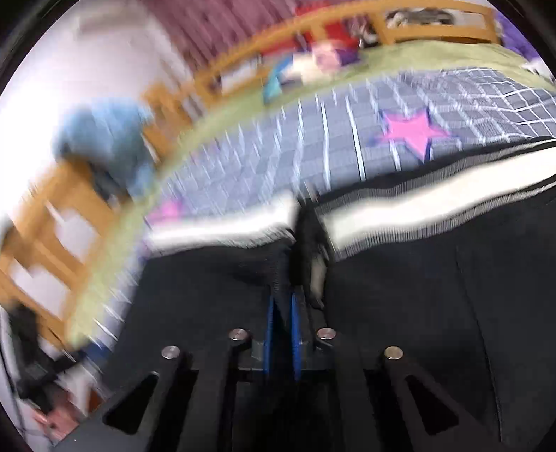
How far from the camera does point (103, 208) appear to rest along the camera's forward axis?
670 mm

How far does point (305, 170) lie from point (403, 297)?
0.660 ft

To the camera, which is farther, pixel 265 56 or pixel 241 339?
pixel 265 56

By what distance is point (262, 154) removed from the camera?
1.144 feet

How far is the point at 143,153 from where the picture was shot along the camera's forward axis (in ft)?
2.503

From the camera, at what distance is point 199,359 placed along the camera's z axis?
64mm

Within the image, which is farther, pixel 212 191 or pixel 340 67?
pixel 340 67

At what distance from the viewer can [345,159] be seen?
0.244m

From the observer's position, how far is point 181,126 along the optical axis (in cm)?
109.1

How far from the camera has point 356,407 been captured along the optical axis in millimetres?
40

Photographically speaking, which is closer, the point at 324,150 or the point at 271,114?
the point at 324,150

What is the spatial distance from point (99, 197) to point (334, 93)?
897 millimetres

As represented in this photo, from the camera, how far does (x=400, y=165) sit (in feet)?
0.648

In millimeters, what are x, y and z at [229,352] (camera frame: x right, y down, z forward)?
(-18, 46, 69)

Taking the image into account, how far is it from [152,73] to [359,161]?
7.455ft

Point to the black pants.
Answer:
(419, 278)

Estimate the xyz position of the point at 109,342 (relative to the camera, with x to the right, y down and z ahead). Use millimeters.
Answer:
(-289, 191, 246)

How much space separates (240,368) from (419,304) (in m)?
0.103
